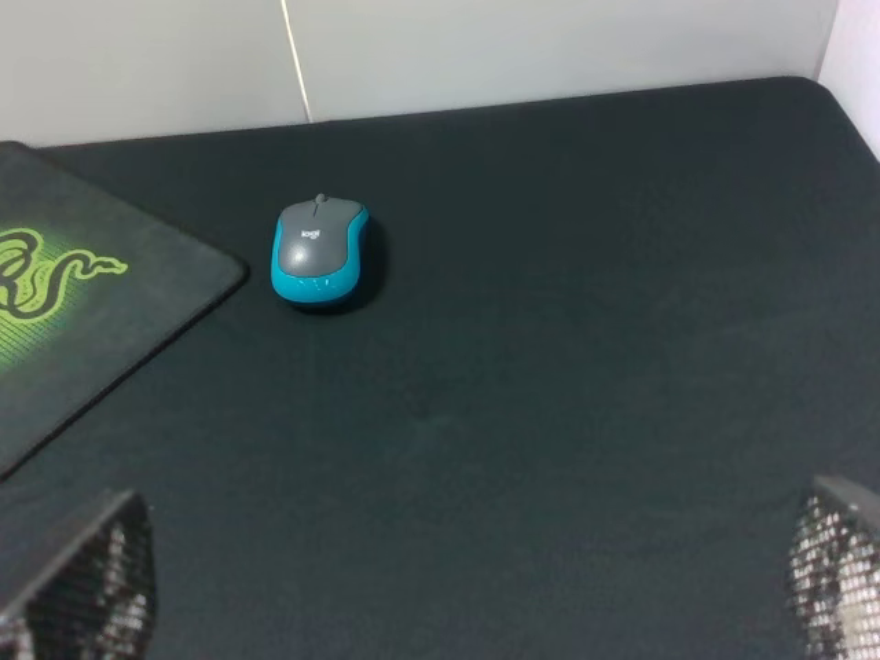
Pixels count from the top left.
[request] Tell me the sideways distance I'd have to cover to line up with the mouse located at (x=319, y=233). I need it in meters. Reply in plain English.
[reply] The left-right offset of the mouse located at (x=319, y=233) with respect to the end effector is 0.065 meters left.
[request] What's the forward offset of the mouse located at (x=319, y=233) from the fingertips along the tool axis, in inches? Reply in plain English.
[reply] The gripper's remaining advance to be level with the mouse located at (x=319, y=233) is 15.3 inches.
